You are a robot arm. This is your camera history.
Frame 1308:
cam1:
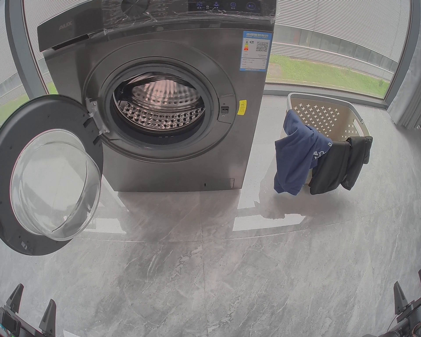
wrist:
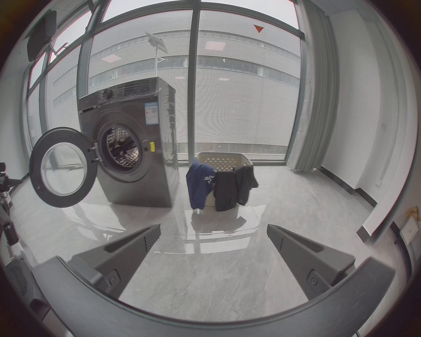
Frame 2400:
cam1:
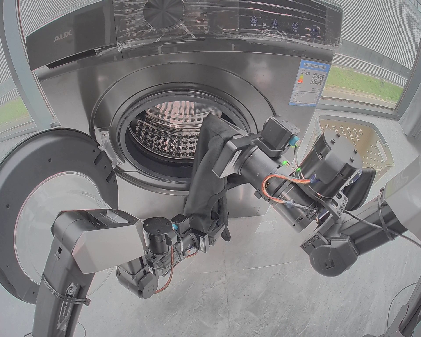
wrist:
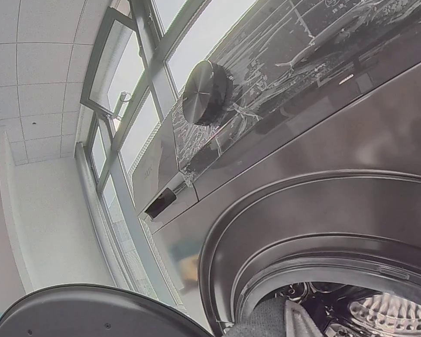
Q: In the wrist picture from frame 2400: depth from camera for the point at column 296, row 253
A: 177mm.
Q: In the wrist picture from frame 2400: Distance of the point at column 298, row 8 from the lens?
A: 129mm.
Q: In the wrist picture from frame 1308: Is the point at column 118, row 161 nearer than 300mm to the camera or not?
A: No.
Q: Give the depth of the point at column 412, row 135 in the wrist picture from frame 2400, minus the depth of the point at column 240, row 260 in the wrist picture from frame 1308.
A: -406mm.
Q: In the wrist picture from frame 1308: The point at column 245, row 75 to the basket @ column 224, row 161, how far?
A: 1067mm.
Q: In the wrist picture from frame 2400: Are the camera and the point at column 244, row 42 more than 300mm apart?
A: No.
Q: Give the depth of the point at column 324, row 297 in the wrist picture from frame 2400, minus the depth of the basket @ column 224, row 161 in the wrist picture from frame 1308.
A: -472mm.
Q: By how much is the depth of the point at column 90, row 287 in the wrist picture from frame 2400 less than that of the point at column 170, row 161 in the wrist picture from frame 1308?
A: 460mm.
